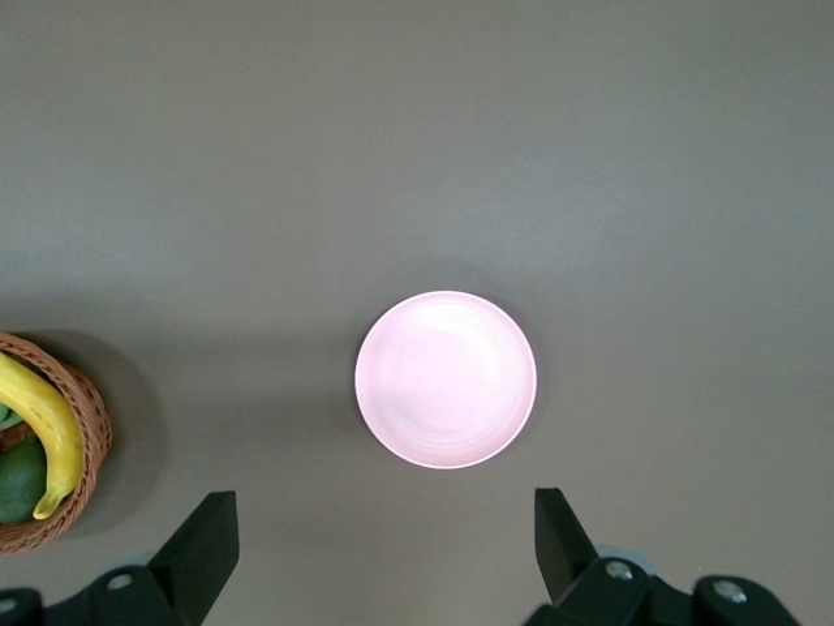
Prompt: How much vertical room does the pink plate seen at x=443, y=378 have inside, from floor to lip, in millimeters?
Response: 16

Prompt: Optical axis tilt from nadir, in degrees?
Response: 5

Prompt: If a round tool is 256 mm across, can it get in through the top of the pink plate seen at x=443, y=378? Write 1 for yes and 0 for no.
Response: 0

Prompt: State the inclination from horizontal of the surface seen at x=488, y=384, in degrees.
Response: 3

